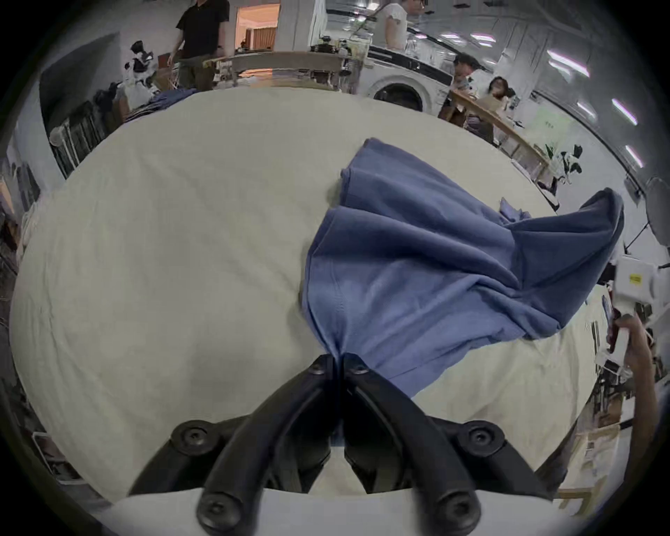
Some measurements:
Prompt: which one is more distant the point at (486, 157) or the point at (469, 120)
a. the point at (486, 157) b. the point at (469, 120)
Response: b

Prompt: Work out how far the point at (384, 113) is from the camera's viewpoint.
a. 45.5 centimetres b. 92.5 centimetres c. 382.2 centimetres d. 188.0 centimetres
Response: a

Prompt: Is the point at (337, 102) nearer to the point the photo was taken from than the point at (397, 110)?
a. Yes b. No
Response: a

Prompt: Can you tell how far the point at (298, 94) is from the camera?
a. 45.2 centimetres b. 25.9 centimetres
Response: a

Prompt: Please estimate how far the point at (337, 102) lies from the point at (384, 113).
a. 14.1 centimetres b. 26.2 centimetres c. 90.5 centimetres d. 48.6 centimetres
Response: a

